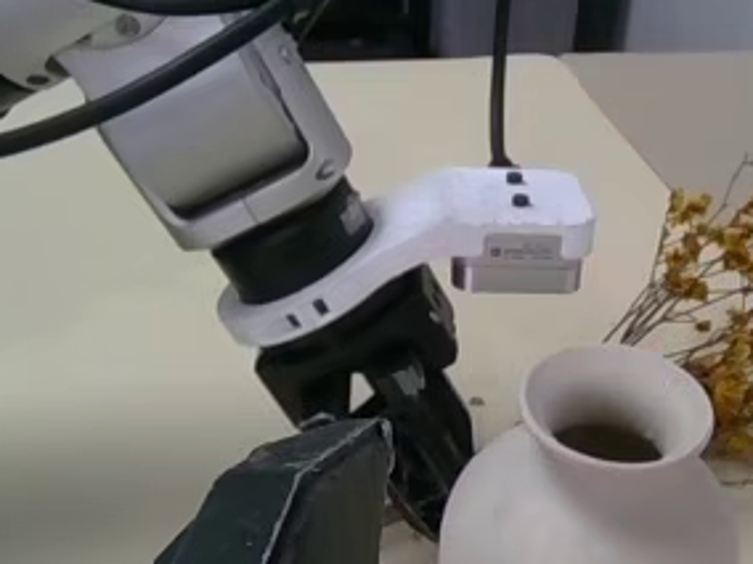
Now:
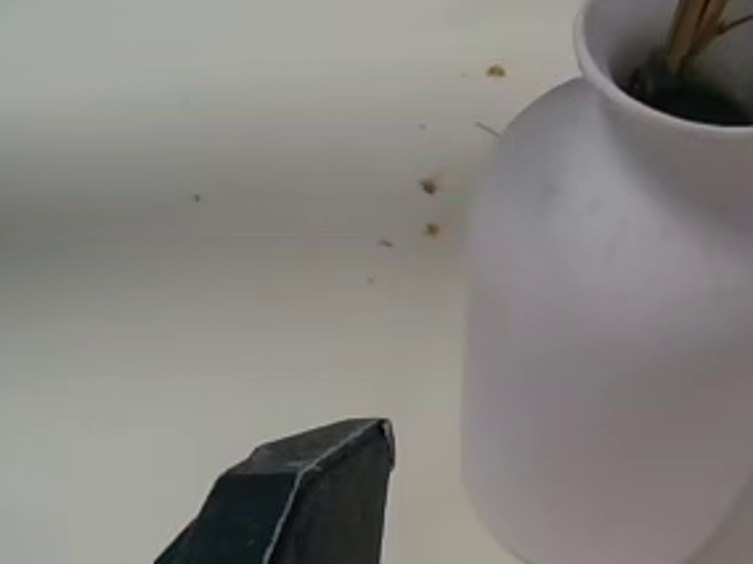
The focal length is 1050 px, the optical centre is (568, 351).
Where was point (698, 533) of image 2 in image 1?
out of view
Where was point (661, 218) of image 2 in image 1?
[588, 533]
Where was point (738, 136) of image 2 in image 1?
[644, 469]
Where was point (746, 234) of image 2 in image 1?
[654, 544]
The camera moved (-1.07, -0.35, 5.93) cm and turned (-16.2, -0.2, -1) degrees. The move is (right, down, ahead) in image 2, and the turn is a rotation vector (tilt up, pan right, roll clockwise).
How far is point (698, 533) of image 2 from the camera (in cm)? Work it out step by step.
Same point in image 1: out of view, so can't triangulate
Depth ≈ 25.3 cm
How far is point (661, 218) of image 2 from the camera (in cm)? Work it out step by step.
Same point in image 1: (588, 533)
Lens distortion: small
Without the rotation = (588, 533) rotated by (16.2, 0.2, 1) degrees = (591, 234)
Parallax in x = 591 - 661 = -70 px
Pixels from centre = 591 - 568 = 23 px
Depth = (focal length · move right - pixels from centre · move ahead) / parallax = (1050 · (-1.07) - 23 · 5.93) / (-70) = (-1123.5 - 136.39) / (-70) = -1259.89 / (-70) = 18.0 cm
